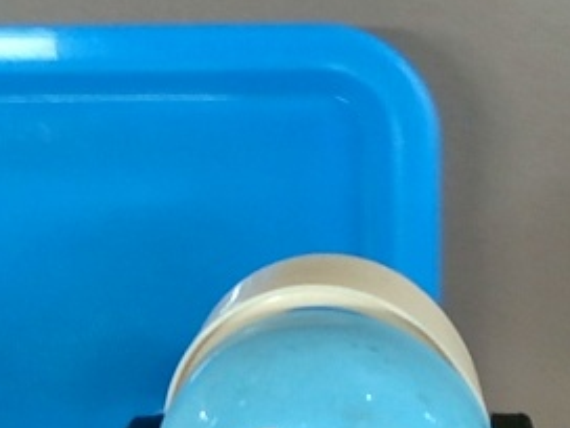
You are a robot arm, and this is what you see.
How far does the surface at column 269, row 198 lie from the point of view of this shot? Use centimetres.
approximately 29.0 cm
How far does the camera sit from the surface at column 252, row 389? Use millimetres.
approximately 129 mm
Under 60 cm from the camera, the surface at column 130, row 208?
yes
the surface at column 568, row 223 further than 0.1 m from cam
yes
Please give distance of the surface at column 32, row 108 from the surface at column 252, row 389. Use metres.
approximately 0.197 m
